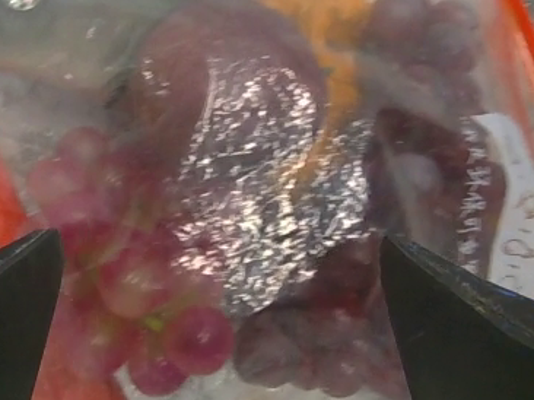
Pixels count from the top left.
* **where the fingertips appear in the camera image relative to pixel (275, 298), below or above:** above
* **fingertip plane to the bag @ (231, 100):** 3.8 cm
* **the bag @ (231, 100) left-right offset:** 0.3 cm to the right
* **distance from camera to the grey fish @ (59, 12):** 16.6 cm
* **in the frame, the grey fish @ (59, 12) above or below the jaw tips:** above
